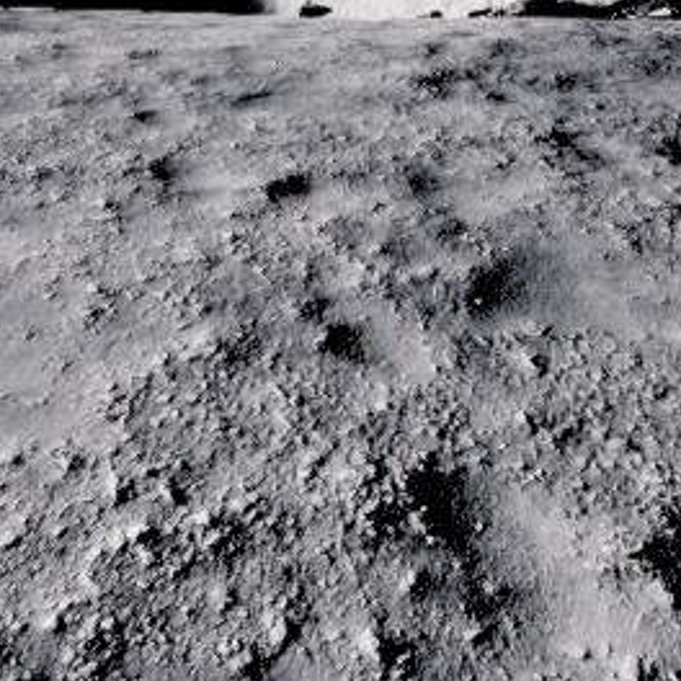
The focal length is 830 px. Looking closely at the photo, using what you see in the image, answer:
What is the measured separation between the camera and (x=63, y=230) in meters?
5.57

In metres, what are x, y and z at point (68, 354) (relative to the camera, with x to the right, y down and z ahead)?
(-1.50, 0.08, 4.34)

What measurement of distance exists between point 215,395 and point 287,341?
70 cm

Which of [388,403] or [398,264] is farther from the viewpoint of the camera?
[398,264]

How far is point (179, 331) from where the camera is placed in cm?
470

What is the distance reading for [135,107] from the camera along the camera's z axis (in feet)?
26.3

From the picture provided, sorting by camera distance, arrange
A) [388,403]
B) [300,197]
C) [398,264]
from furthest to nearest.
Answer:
[300,197], [398,264], [388,403]

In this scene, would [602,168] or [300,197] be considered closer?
[300,197]

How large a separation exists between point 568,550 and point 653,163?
5.59m

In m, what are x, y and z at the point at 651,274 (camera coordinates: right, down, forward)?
(2.11, -0.45, 6.22)

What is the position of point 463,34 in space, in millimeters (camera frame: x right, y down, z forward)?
(1718, -4546, 12912)

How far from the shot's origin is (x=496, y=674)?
10.2 ft

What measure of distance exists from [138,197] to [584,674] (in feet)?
14.9

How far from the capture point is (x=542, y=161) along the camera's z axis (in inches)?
316

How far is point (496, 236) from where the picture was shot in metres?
6.45

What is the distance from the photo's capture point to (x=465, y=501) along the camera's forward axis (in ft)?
12.7

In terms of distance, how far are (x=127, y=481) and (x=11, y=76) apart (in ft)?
21.1

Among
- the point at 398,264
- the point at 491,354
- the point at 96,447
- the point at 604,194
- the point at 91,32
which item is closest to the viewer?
the point at 96,447

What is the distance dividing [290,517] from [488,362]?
5.91ft

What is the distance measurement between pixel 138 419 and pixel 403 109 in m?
5.92

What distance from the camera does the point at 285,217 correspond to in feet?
20.5

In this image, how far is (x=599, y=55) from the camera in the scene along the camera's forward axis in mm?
12107

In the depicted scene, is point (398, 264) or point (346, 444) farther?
point (398, 264)
